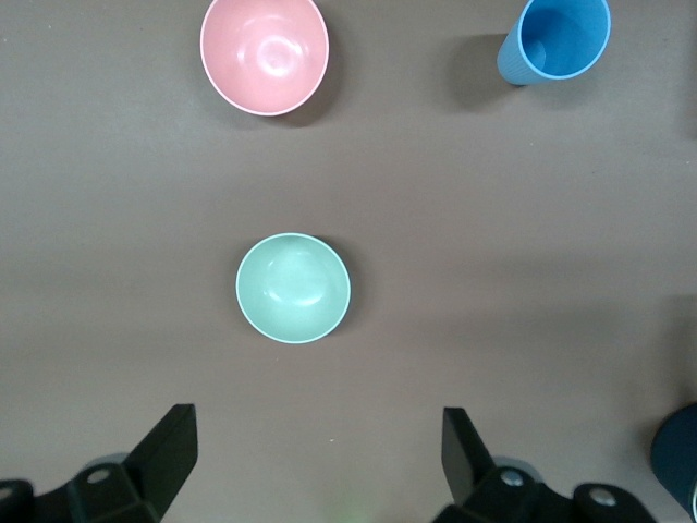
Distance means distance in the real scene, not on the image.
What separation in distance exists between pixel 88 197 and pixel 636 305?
0.711 metres

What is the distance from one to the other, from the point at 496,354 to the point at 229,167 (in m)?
0.417

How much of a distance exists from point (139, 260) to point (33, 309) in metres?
0.168

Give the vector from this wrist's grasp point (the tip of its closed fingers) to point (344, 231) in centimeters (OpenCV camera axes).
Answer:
(0.3, -9.9, 36.5)

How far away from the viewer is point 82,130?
0.511 meters

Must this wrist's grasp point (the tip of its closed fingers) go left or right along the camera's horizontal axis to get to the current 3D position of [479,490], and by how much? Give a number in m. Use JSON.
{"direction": "right", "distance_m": 0.042}

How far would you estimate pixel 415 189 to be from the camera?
514mm

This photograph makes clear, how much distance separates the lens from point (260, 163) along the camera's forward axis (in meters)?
0.514

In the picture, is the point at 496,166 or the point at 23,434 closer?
the point at 496,166

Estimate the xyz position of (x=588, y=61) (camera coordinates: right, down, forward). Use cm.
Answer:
(22.3, -18.9, 39.1)

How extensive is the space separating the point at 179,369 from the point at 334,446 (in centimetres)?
24.1

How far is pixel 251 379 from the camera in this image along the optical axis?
0.575 metres

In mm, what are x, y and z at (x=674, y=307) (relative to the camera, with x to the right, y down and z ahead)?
(414, 57, 534)

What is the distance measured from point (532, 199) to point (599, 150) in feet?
0.313

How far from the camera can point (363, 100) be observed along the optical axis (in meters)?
0.494

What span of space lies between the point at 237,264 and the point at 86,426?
1.095ft

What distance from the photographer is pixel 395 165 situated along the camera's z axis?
1.669ft

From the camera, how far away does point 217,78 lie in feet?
1.496

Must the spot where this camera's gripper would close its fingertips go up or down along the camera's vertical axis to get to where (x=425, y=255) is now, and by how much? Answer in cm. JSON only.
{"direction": "up", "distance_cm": 6.9}

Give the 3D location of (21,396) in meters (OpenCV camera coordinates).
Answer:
(-0.466, 0.188, 0.589)

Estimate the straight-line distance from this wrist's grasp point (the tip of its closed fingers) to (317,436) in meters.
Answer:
0.464

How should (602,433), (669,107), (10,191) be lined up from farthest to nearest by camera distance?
1. (602,433)
2. (10,191)
3. (669,107)

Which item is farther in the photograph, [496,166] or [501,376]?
[501,376]

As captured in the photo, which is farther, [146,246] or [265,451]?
[265,451]

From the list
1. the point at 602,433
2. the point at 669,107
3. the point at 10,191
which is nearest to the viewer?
the point at 669,107

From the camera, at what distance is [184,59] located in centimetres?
49.1

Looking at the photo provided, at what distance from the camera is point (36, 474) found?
0.616 m
